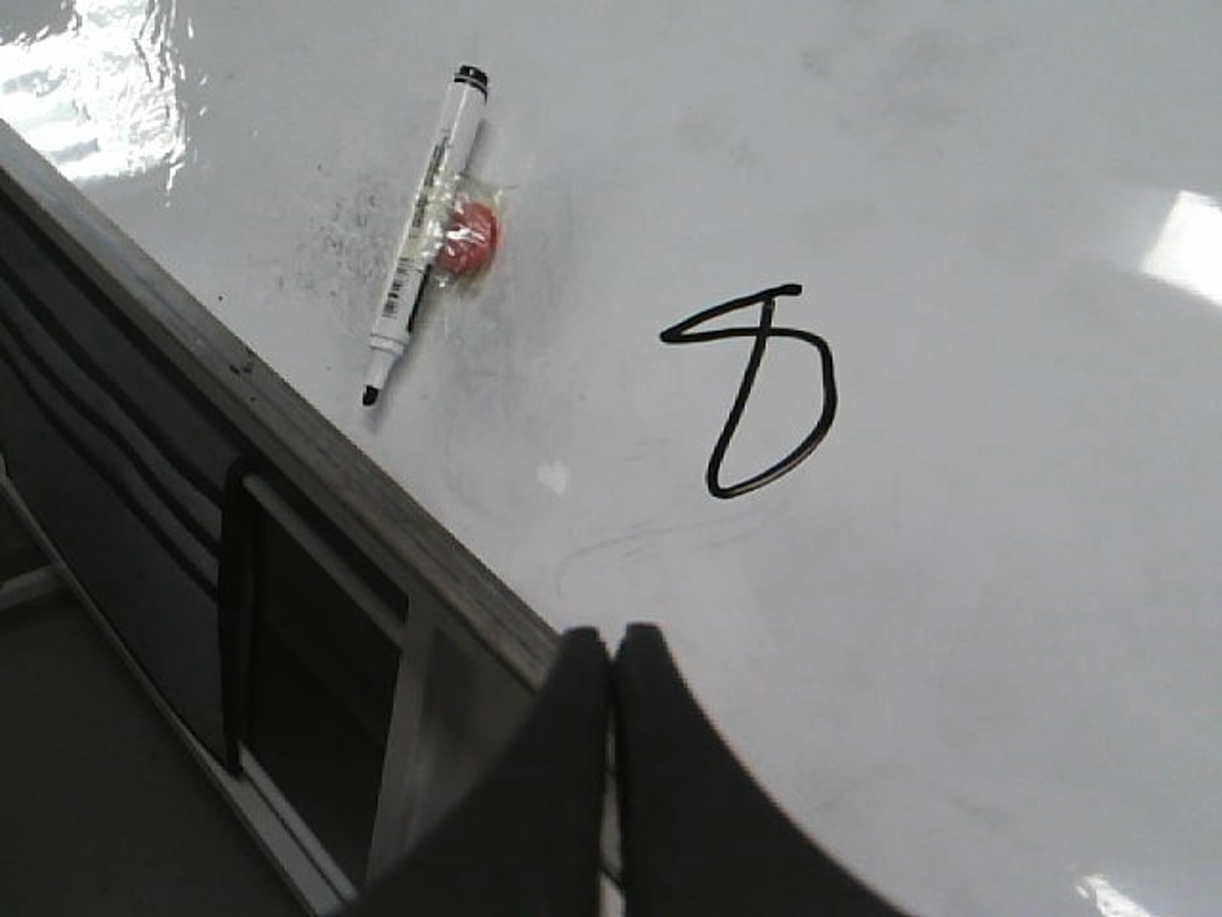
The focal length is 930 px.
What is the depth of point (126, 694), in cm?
115.4
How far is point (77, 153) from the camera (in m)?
0.490
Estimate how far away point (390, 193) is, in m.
0.402
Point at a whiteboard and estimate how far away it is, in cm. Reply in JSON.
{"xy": [948, 631], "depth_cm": 27.2}
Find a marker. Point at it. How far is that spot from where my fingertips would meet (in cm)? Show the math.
Where the fingertips would meet: pixel (624, 693), depth ~ 11.7 cm
Marker: pixel (468, 90), depth ~ 37.1 cm
Forward = object depth - fingertip depth = 37.1 - 11.7 = 25.4 cm
Right of the fingertips ~ -6.0 cm
Down from the fingertips ~ -16.9 cm
Straight-line distance = sqrt(forward**2 + right**2 + down**2) = sqrt(25.4**2 + (-6.0)**2 + (-16.9)**2) = 31.1 cm
